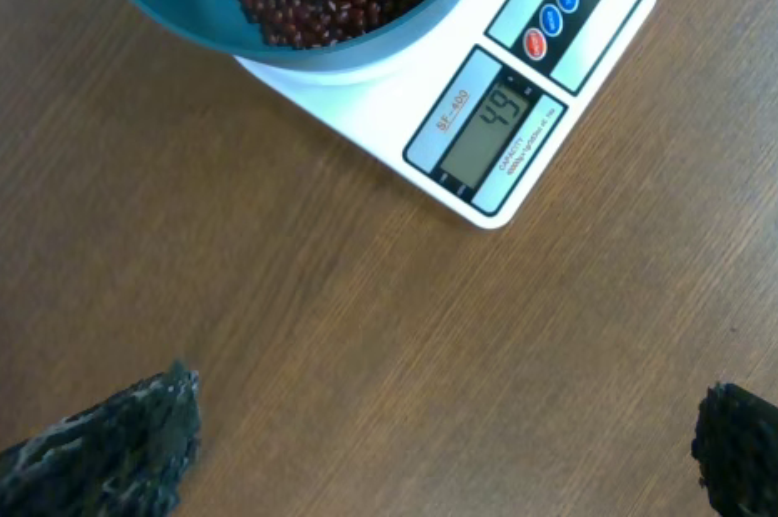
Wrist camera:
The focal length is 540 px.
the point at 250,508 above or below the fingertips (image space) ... below
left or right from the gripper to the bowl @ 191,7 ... left
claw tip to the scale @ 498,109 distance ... 196 mm
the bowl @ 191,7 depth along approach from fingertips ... 179 mm
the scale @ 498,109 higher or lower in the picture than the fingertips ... higher
